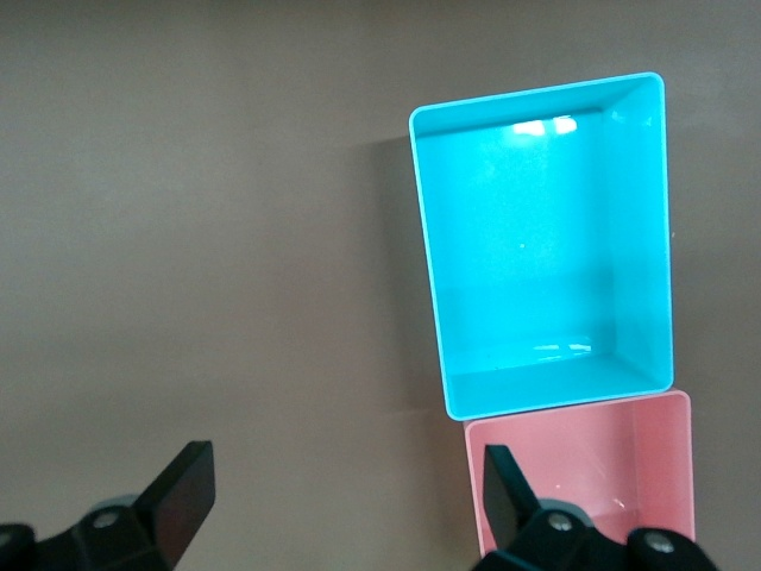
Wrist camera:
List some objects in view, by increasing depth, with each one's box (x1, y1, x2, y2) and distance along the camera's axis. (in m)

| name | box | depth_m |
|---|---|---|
| blue plastic bin | [410, 73, 673, 420] | 0.549 |
| pink plastic bin | [465, 390, 694, 554] | 0.598 |

